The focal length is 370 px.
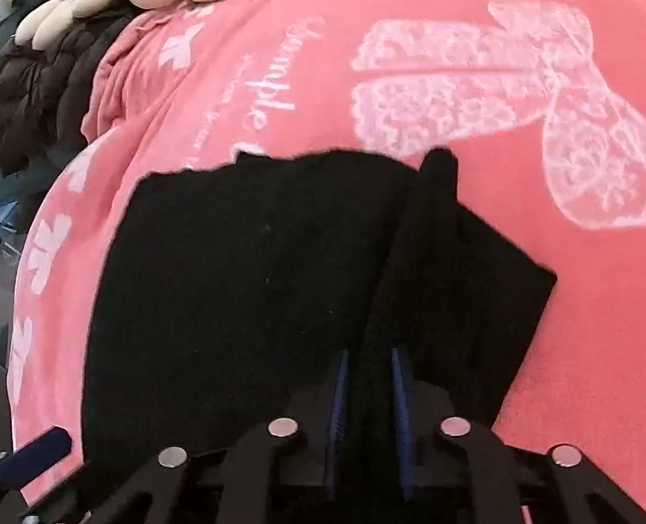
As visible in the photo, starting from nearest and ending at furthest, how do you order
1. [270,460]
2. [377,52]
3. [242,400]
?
[270,460] → [242,400] → [377,52]

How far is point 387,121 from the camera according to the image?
215mm

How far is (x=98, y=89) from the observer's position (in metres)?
0.582

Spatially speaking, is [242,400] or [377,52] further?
[377,52]

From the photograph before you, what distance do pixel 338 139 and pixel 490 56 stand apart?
5.21 inches

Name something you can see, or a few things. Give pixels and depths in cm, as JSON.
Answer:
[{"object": "black garment", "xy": [252, 293], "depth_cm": 15.8}]

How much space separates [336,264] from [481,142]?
0.369ft

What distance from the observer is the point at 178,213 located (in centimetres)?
20.4

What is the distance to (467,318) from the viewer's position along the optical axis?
0.422 feet

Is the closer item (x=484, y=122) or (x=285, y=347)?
(x=285, y=347)

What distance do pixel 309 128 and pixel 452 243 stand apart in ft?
0.466

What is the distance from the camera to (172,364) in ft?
0.517

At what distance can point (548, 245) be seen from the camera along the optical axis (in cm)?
14.6

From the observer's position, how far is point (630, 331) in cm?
11.7

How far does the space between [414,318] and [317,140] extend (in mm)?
148

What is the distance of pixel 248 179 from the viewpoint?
20.0 centimetres

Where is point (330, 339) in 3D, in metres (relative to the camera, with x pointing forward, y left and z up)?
(0.135, -0.003, -0.029)

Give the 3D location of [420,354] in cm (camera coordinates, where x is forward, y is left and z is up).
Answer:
(12.1, -3.3, -3.2)
